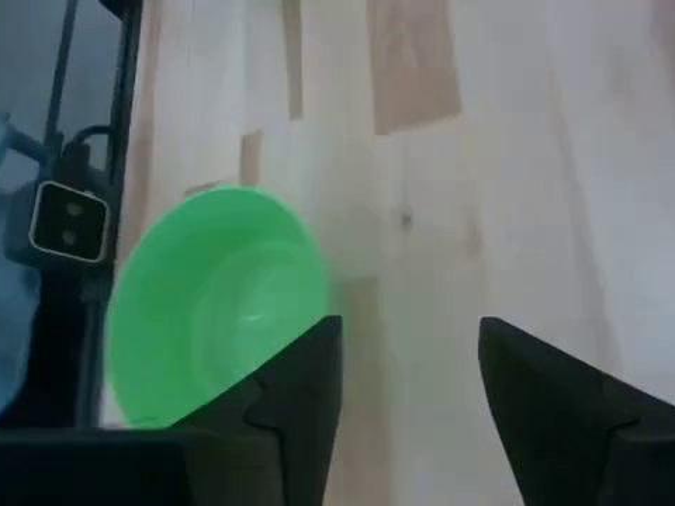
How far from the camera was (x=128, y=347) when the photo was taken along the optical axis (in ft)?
0.755

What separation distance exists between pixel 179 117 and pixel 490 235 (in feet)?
0.744

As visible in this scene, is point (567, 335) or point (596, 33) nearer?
point (567, 335)

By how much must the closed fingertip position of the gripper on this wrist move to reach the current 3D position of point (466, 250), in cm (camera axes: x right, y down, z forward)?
(4.2, -2.1, 10.0)

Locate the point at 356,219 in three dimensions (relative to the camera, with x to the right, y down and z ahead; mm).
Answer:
(10, -17, 238)

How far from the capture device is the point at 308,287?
0.238m

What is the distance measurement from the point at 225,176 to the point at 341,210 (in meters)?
0.086

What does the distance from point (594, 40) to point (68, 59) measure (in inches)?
15.72

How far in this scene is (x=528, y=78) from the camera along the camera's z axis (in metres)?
0.216

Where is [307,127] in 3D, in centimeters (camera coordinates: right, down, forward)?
(-1.7, -7.3, 26.8)

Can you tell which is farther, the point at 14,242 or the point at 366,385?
the point at 14,242

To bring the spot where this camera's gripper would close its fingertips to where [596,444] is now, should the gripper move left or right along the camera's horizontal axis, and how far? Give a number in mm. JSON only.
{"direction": "right", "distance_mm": 17}

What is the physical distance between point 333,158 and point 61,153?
0.586 ft

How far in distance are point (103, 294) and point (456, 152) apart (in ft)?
0.778

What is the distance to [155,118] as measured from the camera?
0.330 m

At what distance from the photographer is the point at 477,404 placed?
0.189m

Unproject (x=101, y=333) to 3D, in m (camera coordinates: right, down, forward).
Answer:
(-0.148, 0.051, 0.298)

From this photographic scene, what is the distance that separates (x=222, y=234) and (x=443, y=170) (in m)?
0.119

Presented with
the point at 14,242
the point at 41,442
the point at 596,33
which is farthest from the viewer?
the point at 14,242

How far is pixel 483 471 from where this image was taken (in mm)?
181

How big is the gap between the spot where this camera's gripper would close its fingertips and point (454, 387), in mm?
101

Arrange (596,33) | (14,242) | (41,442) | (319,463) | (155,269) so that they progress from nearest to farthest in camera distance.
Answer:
(41,442), (319,463), (596,33), (155,269), (14,242)

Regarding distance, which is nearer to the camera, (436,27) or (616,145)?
(616,145)

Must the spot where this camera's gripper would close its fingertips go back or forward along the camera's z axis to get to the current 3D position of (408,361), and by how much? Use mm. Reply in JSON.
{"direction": "forward", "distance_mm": 99}

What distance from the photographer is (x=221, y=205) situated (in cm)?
22.9

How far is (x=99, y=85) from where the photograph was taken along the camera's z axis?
1.215 feet

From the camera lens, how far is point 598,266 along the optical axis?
181mm
